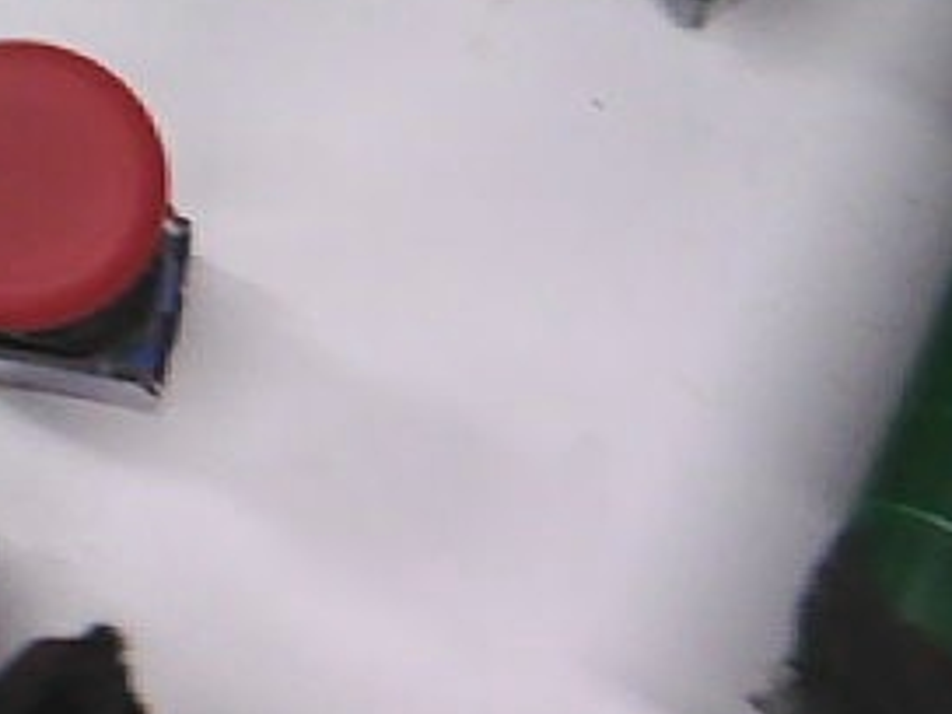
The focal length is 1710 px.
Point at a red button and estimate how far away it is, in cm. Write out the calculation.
Location: (19, 176)
Opposite edges: (17, 43), (17, 330)
Apparent size = 330 − 43 = 287 px
Physical size ≈ 3.8 cm
Distance from the camera = focal length × physical size ÷ apparent size = 1710 × 3.8 ÷ 287 = 22.6 cm
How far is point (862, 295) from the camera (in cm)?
31.2
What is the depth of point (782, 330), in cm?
30.9
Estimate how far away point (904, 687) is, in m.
0.104
